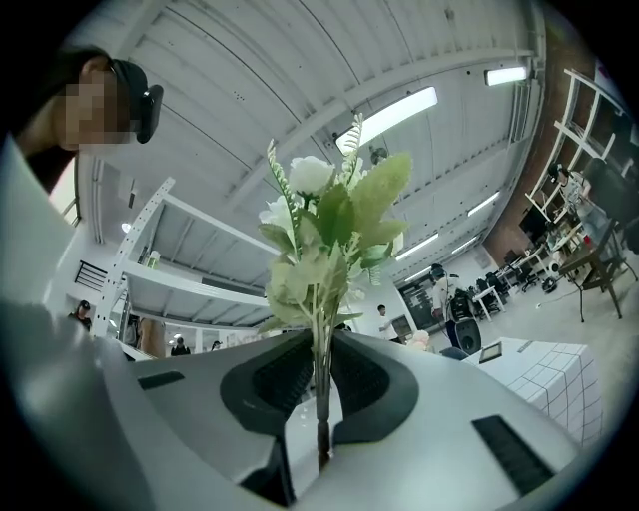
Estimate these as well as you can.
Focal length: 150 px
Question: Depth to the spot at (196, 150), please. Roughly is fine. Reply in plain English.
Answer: The spot at (196, 150) appears at a camera distance of 111 cm.

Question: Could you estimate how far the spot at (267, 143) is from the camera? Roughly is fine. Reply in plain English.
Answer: The spot at (267, 143) lies at roughly 133 cm from the camera.

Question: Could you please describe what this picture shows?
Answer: A fisheye view of a bunch of white flowers with green leaves in front of a gripper, inside a bright workshop-like room with a white ceiling, shelving, furniture and several people.

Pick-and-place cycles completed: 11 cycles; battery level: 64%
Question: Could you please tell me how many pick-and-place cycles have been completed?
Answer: 11 cycles

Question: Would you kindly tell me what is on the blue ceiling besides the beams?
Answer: The ceiling is white, not blue; it has lights.

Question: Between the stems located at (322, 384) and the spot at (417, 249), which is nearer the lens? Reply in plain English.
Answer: Between the spot at (417, 249) and the stems located at (322, 384), the one more in the foreground is the stems located at (322, 384).

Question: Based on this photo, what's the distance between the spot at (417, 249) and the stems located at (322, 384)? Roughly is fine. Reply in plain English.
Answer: The actual distance between the spot at (417, 249) and the stems located at (322, 384) is close to 408 cm.

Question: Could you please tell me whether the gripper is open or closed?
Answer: It looks closed around the stems.

